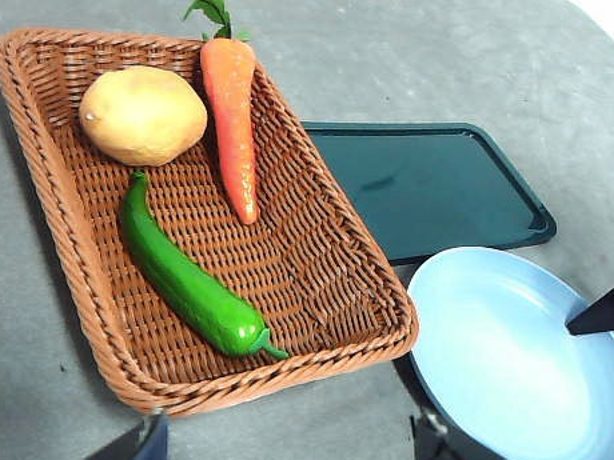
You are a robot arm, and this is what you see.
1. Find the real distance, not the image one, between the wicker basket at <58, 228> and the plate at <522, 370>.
34.8 cm
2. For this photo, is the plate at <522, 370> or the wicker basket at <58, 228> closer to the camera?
the wicker basket
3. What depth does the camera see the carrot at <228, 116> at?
43.0 cm
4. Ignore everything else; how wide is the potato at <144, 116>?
7.5 cm
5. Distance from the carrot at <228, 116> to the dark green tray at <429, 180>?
21.9 cm
